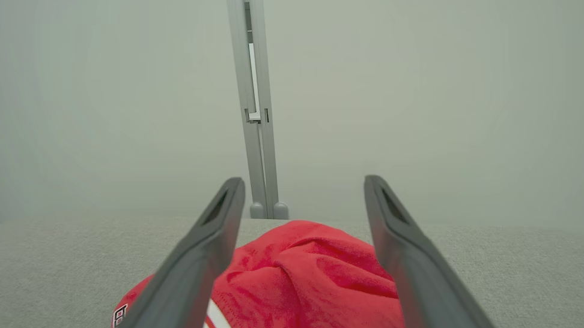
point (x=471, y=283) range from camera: 12.6 in
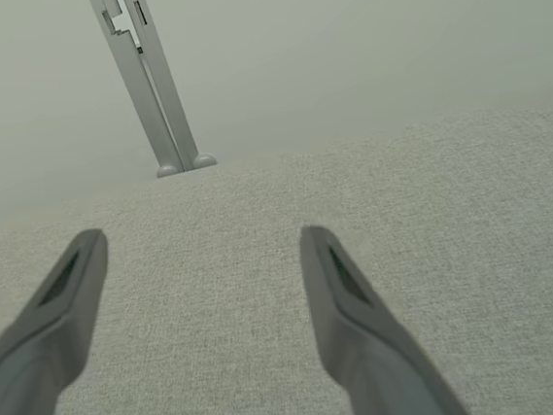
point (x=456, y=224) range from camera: 12.2 in
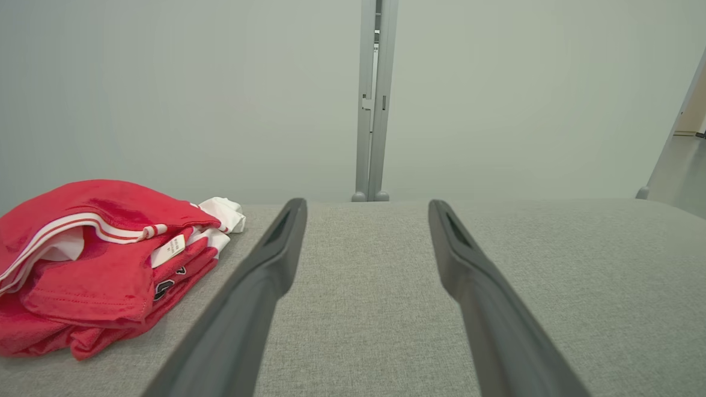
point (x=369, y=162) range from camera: 31.1 in
